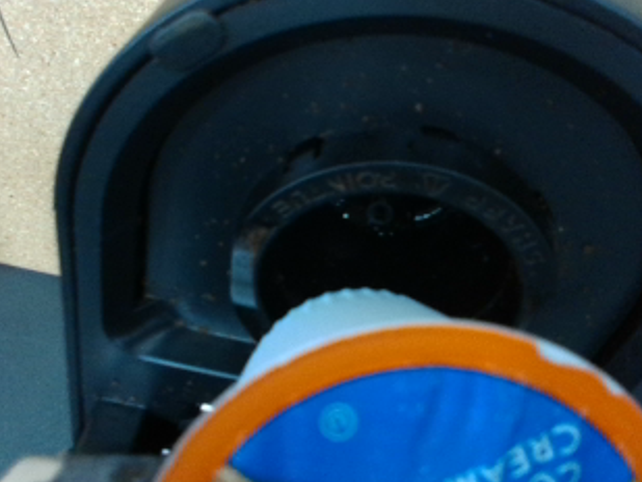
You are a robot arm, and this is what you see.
Pixel 131,127 is how far from the black circular pod chamber at 387,254? Answer: 73mm
For this image, determine the depth of pixel 437,13. Answer: 81mm
For the black circular pod chamber at 387,254 and pixel 260,65, whose distance to the camera is larger? Answer: the black circular pod chamber at 387,254
Am I right that pixel 131,127 is closer to the camera than pixel 312,225, or not? (yes/no) Answer: yes
Depth reading at pixel 408,38? Answer: 91mm
How far into the scene is pixel 586,312, counting from the camera? Answer: 122mm
How far does the camera sit from pixel 630,210? Answer: 105mm
